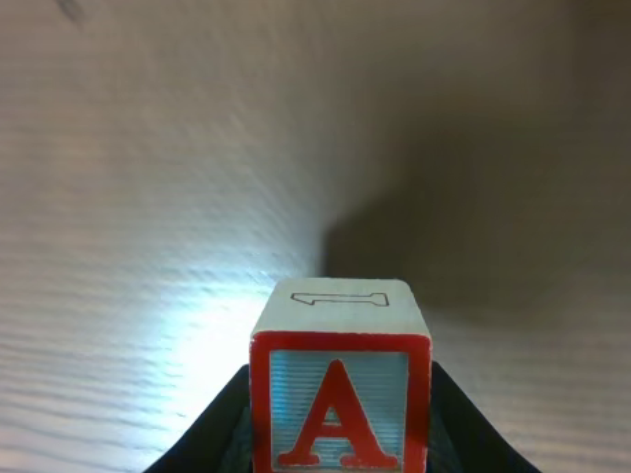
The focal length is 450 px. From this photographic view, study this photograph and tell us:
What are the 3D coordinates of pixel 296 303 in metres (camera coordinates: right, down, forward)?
(-0.004, 0.013, 0.086)

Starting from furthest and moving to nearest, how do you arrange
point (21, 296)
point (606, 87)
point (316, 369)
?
point (21, 296)
point (606, 87)
point (316, 369)

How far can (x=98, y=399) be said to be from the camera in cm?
13.5

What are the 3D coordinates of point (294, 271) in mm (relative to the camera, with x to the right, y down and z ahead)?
(-5, 9, 120)

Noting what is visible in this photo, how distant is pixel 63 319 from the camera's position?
0.133 meters

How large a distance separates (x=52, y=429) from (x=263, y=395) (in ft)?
0.336

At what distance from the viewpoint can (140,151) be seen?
122 millimetres

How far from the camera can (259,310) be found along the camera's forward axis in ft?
0.402

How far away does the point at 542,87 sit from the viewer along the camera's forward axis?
0.341ft

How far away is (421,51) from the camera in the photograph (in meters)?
0.107

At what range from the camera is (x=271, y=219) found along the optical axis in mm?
119

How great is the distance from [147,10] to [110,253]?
6.6 centimetres

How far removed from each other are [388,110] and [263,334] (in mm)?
66

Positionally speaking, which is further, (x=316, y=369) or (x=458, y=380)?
(x=458, y=380)

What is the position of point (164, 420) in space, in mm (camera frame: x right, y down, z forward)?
(-44, 54, 132)

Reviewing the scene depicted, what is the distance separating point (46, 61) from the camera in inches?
4.85

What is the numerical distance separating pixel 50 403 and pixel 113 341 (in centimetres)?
3.0

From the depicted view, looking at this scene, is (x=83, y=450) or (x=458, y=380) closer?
(x=458, y=380)

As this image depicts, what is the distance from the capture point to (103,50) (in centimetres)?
12.0

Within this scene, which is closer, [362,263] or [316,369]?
[316,369]

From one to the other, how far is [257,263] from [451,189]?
0.178 ft

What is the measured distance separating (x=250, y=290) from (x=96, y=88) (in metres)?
0.069

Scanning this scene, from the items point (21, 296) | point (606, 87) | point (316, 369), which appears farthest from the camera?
point (21, 296)
